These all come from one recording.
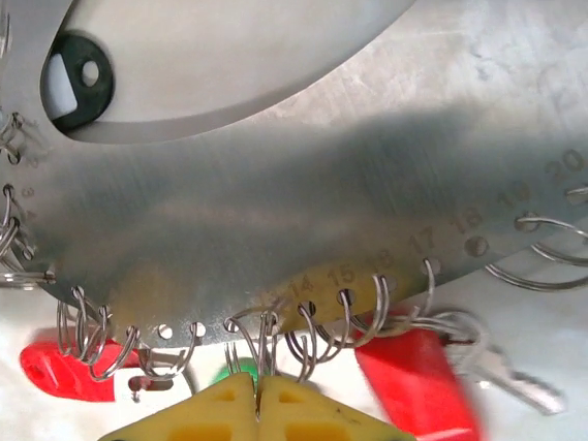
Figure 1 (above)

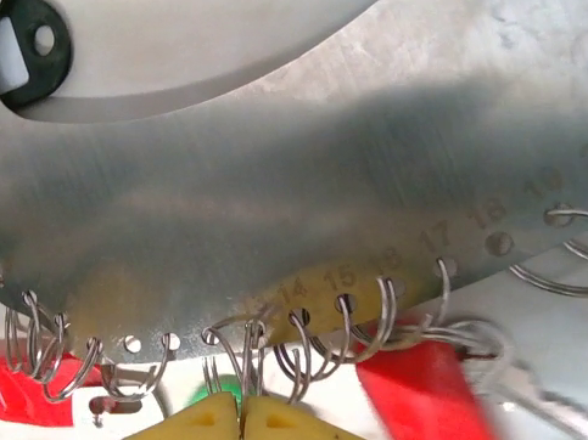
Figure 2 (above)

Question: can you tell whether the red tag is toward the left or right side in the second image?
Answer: Right

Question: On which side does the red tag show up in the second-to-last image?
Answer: Right

